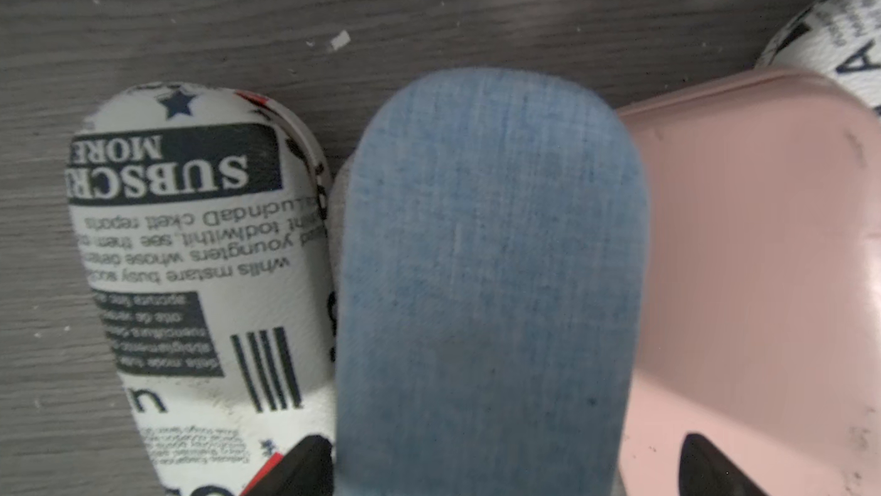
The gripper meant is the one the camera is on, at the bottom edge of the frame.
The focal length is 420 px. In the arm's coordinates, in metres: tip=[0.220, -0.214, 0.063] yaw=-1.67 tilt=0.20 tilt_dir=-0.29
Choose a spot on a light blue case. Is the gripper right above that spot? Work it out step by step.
Light blue case: pixel (487, 285)
Going straight down, the gripper lands at: (494, 462)
Gap right in the image ~ -0.002 m
Gap up in the image ~ 0.046 m
Image right, in the arm's axes = (cos(yaw), sin(yaw)) = (cos(-1.67), sin(-1.67)) = (-0.099, -0.995)
Image up, in the arm's axes = (-sin(yaw), cos(yaw)) = (0.995, -0.099)
Move = gap right * image right + gap up * image up = -0.002 * (-0.099, -0.995) + 0.046 * (0.995, -0.099) = (0.046, -0.003) m
New position = tip + move = (0.220, -0.214) + (0.046, -0.003) = (0.266, -0.217) m
Length of the move = sqrt(0.046**2 + (-0.003)**2) = 0.046 m
Lined up (within 0.02 m)? 0.046 >= 0.02, so no
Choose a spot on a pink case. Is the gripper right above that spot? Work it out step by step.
Pink case: pixel (755, 285)
Going straight down, the gripper lands at: (494, 462)
Gap right in the image ~ 0.054 m
Gap up in the image ~ 0.039 m
Image right, in the arm's axes = (cos(yaw), sin(yaw)) = (cos(-1.67), sin(-1.67)) = (-0.099, -0.995)
Image up, in the arm's axes = (-sin(yaw), cos(yaw)) = (0.995, -0.099)
Move = gap right * image right + gap up * image up = 0.054 * (-0.099, -0.995) + 0.039 * (0.995, -0.099) = (0.033, -0.058) m
New position = tip + move = (0.220, -0.214) + (0.033, -0.058) = (0.253, -0.272) m
Length of the move = sqrt(0.033**2 + (-0.058)**2) = 0.067 m
Lined up (within 0.02 m)? 0.067 >= 0.02, so no
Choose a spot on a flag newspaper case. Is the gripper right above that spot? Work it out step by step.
Flag newspaper case: pixel (187, 265)
Going straight down, the gripper lands at: (494, 462)
Gap right in the image ~ -0.074 m
Gap up in the image ~ 0.039 m
Image right, in the arm's axes = (cos(yaw), sin(yaw)) = (cos(-1.67), sin(-1.67)) = (-0.099, -0.995)
Image up, in the arm's axes = (-sin(yaw), cos(yaw)) = (0.995, -0.099)
Move = gap right * image right + gap up * image up = -0.074 * (-0.099, -0.995) + 0.039 * (0.995, -0.099) = (0.046, 0.070) m
New position = tip + move = (0.220, -0.214) + (0.046, 0.070) = (0.266, -0.144) m
Length of the move = sqrt(0.046**2 + 0.070**2) = 0.084 m
Lined up (within 0.02 m)? 0.084 >= 0.02, so no
